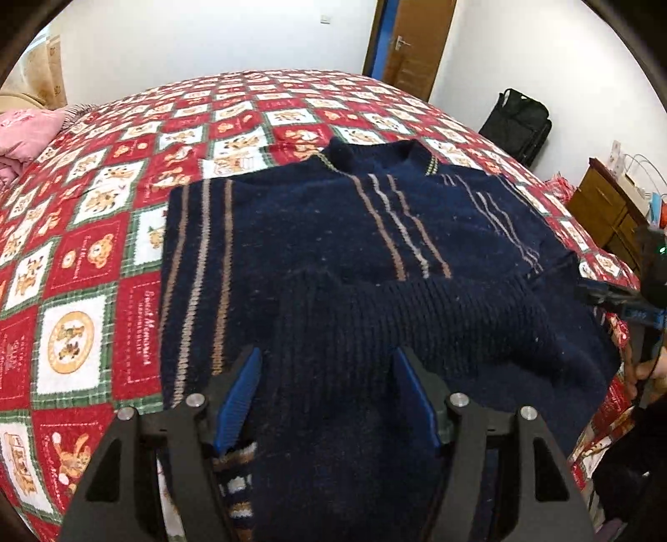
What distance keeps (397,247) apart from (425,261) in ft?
0.07

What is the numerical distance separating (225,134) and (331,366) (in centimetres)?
37.3

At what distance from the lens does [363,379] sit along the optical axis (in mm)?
111

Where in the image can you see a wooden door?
(417, 42)

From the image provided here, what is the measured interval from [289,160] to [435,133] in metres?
0.39

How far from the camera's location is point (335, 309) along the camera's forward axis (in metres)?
0.12

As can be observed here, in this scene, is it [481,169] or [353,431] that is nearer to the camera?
[353,431]

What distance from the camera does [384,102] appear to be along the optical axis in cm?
56.7

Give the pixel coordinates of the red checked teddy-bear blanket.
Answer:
[96,258]

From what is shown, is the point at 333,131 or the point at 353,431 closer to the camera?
the point at 353,431

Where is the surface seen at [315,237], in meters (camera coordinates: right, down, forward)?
(-0.006, -0.029, 0.160)

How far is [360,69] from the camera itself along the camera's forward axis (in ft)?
5.63

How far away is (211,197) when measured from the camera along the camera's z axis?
178mm

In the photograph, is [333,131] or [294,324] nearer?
[294,324]

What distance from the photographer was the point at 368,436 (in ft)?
0.33

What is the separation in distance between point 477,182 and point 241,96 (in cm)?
54.6

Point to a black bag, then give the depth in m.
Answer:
(516, 120), 1.263 m

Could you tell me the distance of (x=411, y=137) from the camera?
40.0 centimetres

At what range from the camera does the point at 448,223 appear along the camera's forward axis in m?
0.20

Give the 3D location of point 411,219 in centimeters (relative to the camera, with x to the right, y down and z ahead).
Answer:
(6.8, -5.1, 19.1)

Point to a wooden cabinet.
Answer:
[604,208]
